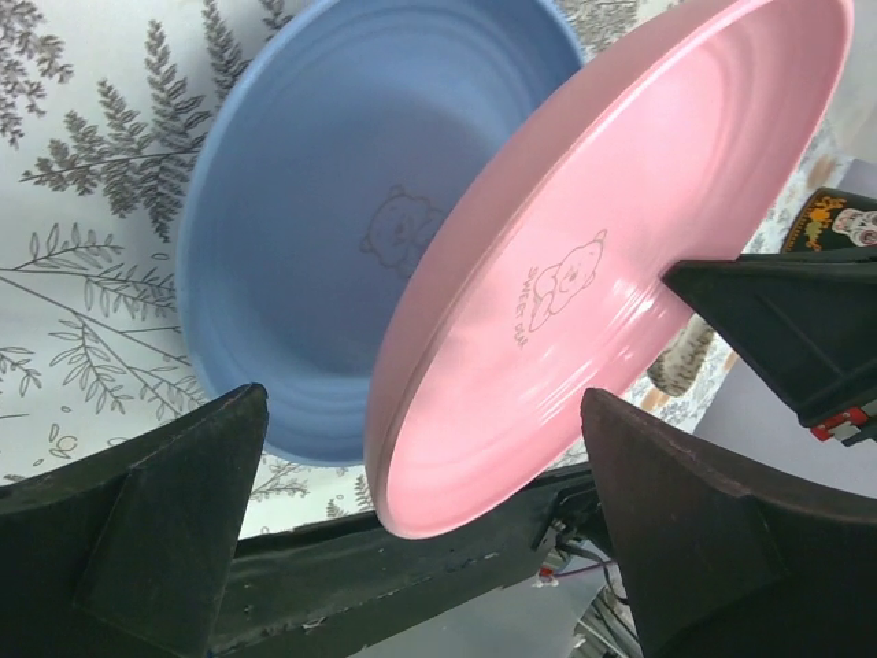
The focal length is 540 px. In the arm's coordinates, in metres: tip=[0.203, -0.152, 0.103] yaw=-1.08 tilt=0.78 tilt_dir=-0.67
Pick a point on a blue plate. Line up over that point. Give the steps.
Blue plate: at (329, 206)
Spot straight below the gripper: (272, 286)
Offset right in the picture ~ 0.028 m
Offset up in the picture ~ 0.025 m
Picture right, in the arm's axes = (cos(yaw), sin(yaw)) = (cos(-1.08), sin(-1.08)) = (0.471, -0.882)
Picture up, in the arm's axes = (-sin(yaw), cos(yaw)) = (0.882, 0.471)
Move = offset right * picture right + offset up * picture up = 0.028 * (0.471, -0.882) + 0.025 * (0.882, 0.471) = (0.035, -0.013) m
New position = tip + move = (0.203, -0.152) + (0.035, -0.013) = (0.238, -0.165) m
Length of the move = sqrt(0.035**2 + (-0.013)**2) = 0.037 m
Lined up to begin with (within 0.02 m)? 0.037 >= 0.02, so no
